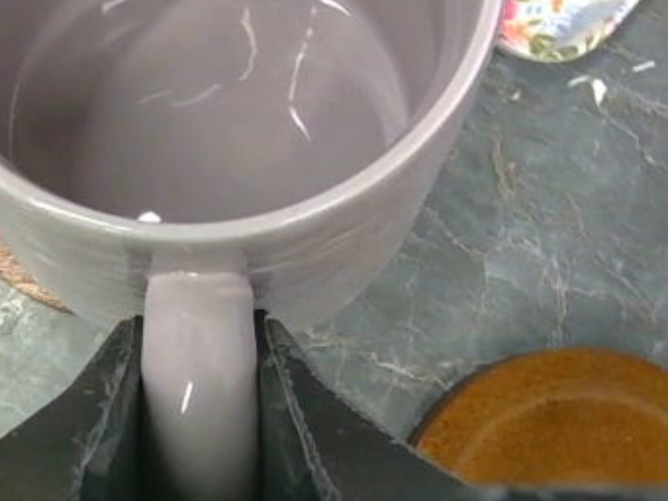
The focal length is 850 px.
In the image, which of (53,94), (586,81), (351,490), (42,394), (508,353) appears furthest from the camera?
(586,81)

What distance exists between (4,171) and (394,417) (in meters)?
0.166

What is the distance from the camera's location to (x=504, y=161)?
0.271 meters

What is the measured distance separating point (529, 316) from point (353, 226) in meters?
0.152

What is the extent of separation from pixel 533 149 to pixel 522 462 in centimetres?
9.5

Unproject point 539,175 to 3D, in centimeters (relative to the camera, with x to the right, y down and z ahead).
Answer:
(6.2, -2.3, 27.2)

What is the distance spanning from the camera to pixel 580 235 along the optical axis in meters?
0.270

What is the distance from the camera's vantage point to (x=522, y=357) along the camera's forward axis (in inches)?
9.90

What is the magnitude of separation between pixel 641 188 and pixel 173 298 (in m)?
0.198

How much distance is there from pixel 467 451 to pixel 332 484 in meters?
0.170

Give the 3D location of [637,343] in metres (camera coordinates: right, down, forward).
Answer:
(0.088, 0.028, 0.266)

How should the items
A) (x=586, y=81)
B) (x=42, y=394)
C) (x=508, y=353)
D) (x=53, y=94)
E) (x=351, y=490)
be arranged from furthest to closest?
(x=586, y=81) > (x=508, y=353) > (x=42, y=394) > (x=53, y=94) > (x=351, y=490)

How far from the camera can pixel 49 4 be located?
0.158 meters

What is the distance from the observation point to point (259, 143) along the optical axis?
17.3cm

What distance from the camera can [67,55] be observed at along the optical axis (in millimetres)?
164

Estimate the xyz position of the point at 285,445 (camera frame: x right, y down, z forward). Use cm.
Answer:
(-0.6, 2.3, 9.9)

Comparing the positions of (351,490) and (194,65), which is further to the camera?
(194,65)

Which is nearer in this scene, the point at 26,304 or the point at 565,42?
the point at 26,304

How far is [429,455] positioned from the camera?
237 mm

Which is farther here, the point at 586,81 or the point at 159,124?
the point at 586,81

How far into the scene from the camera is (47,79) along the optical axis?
16.2 centimetres

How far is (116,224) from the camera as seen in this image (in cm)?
10.7

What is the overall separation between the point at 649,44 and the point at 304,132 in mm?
161
